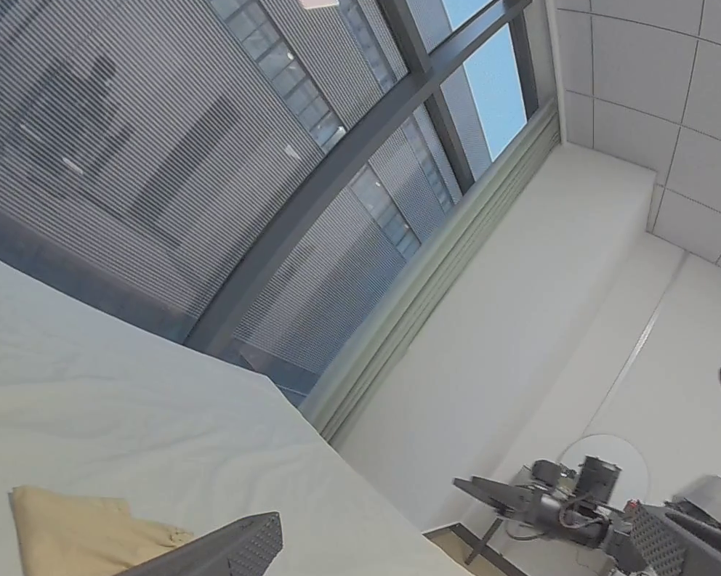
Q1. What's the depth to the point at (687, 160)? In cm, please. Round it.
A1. approximately 179 cm

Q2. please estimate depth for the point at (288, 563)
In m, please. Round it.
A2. approximately 0.64 m

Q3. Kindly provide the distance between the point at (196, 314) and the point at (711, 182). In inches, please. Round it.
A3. approximately 120 in

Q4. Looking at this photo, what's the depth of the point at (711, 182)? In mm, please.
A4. approximately 1741 mm

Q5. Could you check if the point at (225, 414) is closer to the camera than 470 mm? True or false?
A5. false

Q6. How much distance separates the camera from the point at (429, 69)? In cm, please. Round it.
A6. approximately 172 cm

